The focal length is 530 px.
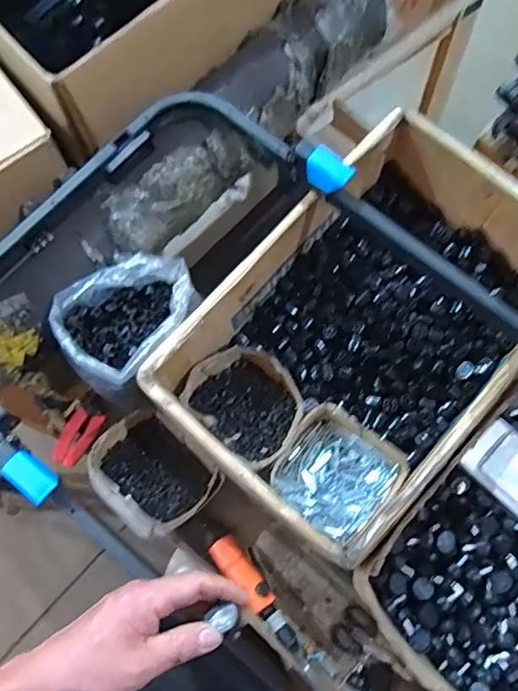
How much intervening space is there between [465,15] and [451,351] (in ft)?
2.564

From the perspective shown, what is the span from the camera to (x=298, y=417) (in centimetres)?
72.0

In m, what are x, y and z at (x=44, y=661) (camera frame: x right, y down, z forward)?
(-0.163, 0.241, 0.391)

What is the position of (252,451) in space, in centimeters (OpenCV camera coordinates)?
(-0.8, 14.9, 72.6)

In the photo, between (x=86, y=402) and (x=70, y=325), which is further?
(x=86, y=402)

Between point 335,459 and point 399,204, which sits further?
point 399,204

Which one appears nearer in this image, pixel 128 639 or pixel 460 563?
pixel 128 639

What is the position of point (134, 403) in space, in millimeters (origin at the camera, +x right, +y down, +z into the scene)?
(-177, 86, 767)

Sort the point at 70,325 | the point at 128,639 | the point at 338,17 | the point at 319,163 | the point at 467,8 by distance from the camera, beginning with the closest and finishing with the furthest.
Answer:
1. the point at 128,639
2. the point at 319,163
3. the point at 70,325
4. the point at 338,17
5. the point at 467,8

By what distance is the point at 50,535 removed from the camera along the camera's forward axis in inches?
58.92

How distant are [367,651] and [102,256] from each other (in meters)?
0.661

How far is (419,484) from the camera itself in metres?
0.593

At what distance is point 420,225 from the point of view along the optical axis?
831mm

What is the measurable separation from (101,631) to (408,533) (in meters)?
0.425

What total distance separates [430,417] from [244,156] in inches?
17.69

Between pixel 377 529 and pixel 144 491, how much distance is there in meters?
0.354

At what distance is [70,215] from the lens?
28.03 inches

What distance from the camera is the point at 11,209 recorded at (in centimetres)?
75.5

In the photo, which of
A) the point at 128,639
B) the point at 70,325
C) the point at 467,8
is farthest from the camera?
the point at 467,8

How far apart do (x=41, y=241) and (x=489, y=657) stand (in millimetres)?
778

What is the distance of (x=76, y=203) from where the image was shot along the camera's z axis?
70.9 centimetres

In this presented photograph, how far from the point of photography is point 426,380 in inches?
29.48

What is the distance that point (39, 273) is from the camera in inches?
27.79
